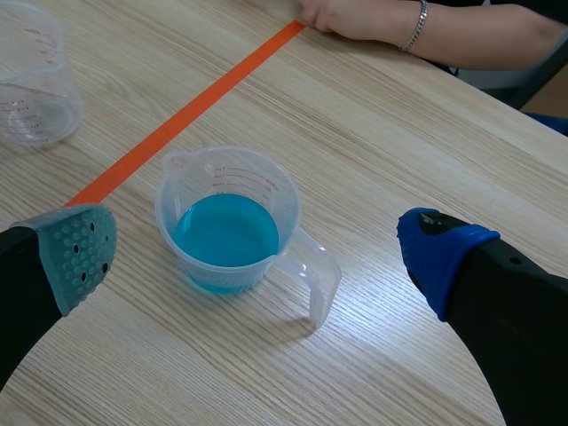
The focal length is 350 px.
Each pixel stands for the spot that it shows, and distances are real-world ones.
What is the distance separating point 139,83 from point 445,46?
1.267 feet

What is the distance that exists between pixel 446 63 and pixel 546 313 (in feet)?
1.659

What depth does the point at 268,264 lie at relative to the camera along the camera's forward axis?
0.720ft

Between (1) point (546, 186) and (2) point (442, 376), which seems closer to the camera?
(2) point (442, 376)

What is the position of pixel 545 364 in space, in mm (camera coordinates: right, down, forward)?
(48, 29, 64)

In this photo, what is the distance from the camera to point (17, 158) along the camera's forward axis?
0.997 feet

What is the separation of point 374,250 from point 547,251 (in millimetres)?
195

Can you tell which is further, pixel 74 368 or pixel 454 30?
pixel 454 30

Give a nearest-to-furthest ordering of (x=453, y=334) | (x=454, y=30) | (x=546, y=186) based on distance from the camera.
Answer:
(x=453, y=334)
(x=546, y=186)
(x=454, y=30)

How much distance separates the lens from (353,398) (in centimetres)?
26.1

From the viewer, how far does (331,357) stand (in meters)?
0.272

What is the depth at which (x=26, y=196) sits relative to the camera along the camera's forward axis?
289 mm

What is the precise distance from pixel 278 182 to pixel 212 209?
0.067 m

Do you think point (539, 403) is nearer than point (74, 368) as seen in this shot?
Yes

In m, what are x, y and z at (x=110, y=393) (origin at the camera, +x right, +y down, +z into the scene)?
(-0.122, 0.124, 0.233)

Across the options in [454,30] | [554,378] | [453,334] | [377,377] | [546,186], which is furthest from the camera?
[454,30]

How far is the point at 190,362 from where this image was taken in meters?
0.252

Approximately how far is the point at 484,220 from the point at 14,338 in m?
0.397

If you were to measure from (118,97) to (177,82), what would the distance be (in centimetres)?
6.5

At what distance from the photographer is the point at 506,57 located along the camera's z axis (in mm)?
458

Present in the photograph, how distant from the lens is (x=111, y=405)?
0.230 metres

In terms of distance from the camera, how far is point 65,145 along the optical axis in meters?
0.319

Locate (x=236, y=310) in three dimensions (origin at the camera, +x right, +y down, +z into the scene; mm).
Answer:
(-42, 79, 276)
